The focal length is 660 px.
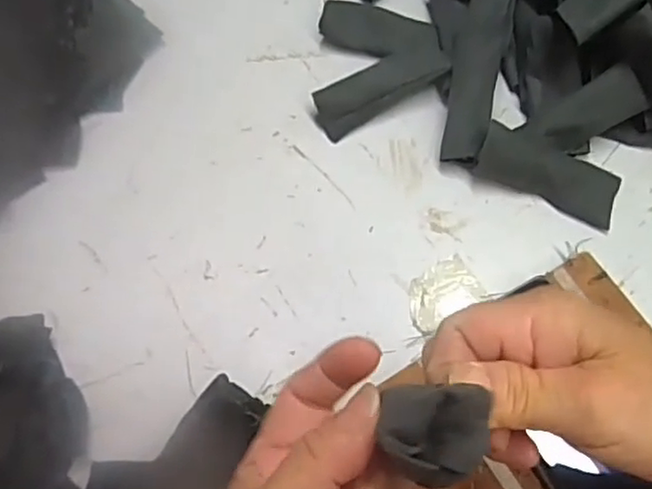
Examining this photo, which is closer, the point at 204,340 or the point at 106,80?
the point at 204,340

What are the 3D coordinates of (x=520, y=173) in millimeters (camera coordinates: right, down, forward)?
(141, -52, 464)

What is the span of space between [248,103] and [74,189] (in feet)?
0.473

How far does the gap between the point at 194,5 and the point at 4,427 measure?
14.09 inches

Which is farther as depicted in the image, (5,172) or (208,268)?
(5,172)

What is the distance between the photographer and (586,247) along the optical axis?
0.438m

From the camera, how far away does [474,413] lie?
0.534 ft

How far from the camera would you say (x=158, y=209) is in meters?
0.518

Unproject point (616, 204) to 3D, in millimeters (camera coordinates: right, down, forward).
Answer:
(208, -29, 447)

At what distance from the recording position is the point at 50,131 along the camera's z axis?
0.553 m

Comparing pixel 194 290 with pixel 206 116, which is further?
pixel 206 116

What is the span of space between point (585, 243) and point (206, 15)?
0.365 meters

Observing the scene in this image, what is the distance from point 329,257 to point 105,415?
178mm

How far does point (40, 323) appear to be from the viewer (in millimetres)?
489

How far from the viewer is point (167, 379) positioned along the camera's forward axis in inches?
18.00

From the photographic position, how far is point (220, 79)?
1.833ft

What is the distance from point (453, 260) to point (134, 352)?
0.225 meters

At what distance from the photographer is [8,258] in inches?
20.66

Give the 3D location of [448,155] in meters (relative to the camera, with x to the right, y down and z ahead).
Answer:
(0.089, -0.064, 0.474)

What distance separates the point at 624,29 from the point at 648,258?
0.152 m

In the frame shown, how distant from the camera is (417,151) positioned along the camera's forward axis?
1.635 feet
